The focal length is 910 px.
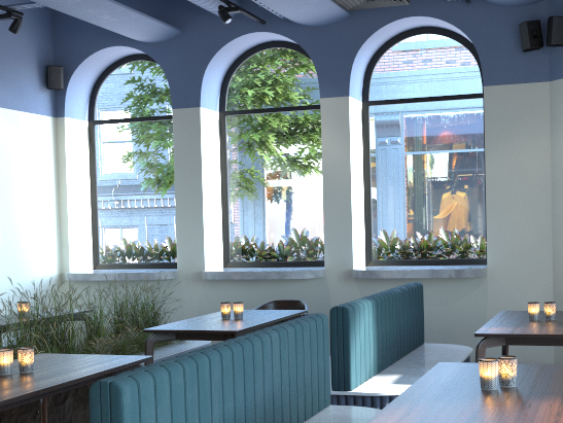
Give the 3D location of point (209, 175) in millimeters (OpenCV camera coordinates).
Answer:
(-754, -375, 9635)

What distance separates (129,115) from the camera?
10323mm

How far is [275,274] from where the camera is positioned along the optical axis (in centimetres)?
885

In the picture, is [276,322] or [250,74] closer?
[276,322]

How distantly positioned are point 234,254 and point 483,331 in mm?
4737

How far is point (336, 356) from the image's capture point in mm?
5310

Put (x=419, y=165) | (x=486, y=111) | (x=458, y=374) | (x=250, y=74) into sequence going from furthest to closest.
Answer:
(x=250, y=74) → (x=419, y=165) → (x=486, y=111) → (x=458, y=374)

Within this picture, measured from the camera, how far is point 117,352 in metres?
6.93

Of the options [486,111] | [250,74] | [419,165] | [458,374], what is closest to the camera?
[458,374]

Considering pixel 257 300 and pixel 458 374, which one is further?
pixel 257 300

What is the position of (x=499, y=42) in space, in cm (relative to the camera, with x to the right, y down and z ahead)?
(201, -155, 844)

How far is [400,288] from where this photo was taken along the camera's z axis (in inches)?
263

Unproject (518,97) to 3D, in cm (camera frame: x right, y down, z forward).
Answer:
(217, -105, 837)

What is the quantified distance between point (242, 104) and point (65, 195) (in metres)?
2.16

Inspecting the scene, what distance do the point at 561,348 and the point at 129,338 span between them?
3912mm

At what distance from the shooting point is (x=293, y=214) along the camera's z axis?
9.64 meters

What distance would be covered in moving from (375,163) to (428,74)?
103cm

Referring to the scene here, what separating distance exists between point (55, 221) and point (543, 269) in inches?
203

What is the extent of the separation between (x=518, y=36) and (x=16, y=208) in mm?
5186

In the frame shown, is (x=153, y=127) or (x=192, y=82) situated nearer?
(x=192, y=82)

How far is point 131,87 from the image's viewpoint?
10315mm

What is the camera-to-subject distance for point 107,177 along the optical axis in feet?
34.2

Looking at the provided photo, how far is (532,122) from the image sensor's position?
8.32 metres
